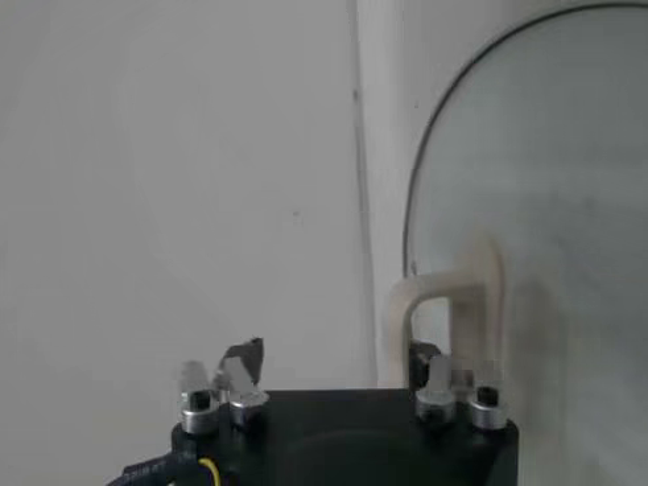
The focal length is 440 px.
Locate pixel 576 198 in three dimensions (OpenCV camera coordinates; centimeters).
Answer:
(9.6, -1.7, 16.8)

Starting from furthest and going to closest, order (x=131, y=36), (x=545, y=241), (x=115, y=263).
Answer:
1. (x=115, y=263)
2. (x=131, y=36)
3. (x=545, y=241)

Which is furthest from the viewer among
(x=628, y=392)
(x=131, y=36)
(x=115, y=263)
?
(x=115, y=263)

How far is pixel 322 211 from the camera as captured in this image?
0.430 m

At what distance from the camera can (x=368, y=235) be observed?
43.6 cm

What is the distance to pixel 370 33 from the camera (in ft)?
1.210

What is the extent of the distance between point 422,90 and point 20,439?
475mm

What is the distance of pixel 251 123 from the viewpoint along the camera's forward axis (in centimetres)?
40.0

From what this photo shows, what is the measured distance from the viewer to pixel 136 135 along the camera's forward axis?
1.248ft

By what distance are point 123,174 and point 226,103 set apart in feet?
0.371

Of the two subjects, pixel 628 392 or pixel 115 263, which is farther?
pixel 115 263

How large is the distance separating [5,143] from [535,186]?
0.405m

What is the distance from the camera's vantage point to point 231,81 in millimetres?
390

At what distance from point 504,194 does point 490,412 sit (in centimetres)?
10.4

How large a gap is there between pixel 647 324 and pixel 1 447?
518mm

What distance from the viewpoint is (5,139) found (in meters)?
0.357

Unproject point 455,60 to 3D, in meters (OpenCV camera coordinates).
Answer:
(0.073, -0.101, 0.243)

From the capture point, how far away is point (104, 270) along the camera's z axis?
0.394 meters

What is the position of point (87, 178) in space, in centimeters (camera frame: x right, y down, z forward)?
(-21.1, -5.7, 37.7)

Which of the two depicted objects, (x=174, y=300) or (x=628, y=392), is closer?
(x=628, y=392)

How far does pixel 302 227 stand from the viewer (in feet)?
1.404

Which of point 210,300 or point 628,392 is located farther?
point 210,300

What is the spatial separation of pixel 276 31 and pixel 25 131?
0.772ft
